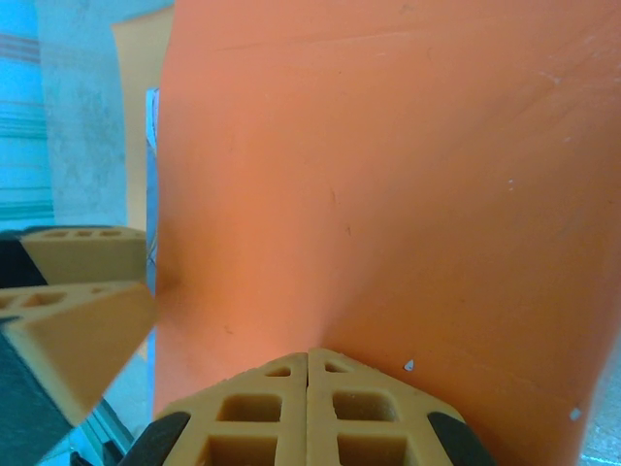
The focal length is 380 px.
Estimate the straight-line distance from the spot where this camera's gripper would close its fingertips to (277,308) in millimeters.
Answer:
19

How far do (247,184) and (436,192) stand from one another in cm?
5.7

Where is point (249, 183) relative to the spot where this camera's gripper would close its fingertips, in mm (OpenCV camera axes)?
(-18, -48, 16)

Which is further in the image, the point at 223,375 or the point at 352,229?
the point at 223,375

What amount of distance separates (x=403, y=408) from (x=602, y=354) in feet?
0.10

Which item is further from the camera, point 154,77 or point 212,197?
point 154,77

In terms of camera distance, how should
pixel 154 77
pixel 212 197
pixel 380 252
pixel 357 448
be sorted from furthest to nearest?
pixel 154 77, pixel 212 197, pixel 380 252, pixel 357 448

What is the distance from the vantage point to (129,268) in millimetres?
181

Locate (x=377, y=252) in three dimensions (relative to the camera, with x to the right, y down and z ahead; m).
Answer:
(0.015, 0.005, 0.083)

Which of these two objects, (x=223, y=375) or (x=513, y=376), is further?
(x=223, y=375)

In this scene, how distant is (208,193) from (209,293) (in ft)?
0.11

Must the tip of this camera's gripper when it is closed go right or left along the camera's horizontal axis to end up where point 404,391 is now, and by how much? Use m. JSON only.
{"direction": "right", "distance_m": 0.017}

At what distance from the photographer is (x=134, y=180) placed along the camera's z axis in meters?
0.33

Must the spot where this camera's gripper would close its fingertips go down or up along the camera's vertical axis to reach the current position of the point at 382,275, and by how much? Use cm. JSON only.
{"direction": "up", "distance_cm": 2.4}

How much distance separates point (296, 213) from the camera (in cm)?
10.0

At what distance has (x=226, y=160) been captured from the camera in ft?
0.38

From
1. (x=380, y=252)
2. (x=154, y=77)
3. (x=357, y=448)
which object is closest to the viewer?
(x=357, y=448)

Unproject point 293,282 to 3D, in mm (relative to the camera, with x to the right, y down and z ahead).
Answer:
(-4, 14, 102)

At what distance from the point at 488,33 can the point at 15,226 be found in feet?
2.18

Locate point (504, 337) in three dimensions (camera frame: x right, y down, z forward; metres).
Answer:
(0.034, 0.018, 0.066)

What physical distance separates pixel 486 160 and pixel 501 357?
0.04 m

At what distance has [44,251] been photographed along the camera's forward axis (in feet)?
0.56

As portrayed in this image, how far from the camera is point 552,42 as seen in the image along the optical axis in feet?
0.20

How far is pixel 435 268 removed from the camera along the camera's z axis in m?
0.07

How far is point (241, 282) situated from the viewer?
0.12m

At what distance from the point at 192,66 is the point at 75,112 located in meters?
0.39

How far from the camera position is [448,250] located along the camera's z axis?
7.2 centimetres
